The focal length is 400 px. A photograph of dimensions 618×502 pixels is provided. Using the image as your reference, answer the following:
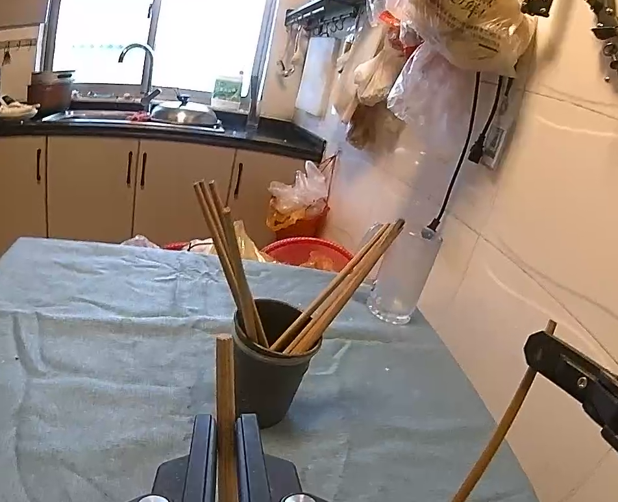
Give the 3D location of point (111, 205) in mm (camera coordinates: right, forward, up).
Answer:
(-769, 1444, 204)

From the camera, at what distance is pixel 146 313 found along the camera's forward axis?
1.540 feet

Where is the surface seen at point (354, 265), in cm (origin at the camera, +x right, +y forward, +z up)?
(4.2, 36.9, -1.2)

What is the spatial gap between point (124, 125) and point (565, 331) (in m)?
1.495

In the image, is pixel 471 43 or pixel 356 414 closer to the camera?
pixel 356 414

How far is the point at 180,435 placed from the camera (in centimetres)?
31.8

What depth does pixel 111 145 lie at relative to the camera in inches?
53.29

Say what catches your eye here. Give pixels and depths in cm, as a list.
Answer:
- cup (273, 375): 32.9 cm

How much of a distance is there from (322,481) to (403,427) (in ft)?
0.449

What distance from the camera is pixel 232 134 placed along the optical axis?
1.556 meters

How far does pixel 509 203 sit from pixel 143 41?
1.917 m

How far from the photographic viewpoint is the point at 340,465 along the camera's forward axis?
0.343 metres

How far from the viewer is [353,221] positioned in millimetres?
1285

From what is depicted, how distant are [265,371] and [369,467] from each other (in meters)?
0.151

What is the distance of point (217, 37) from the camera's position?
6.124ft

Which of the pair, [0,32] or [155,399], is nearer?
[155,399]

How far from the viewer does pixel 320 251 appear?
113.5cm

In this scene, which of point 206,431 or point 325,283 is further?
point 325,283
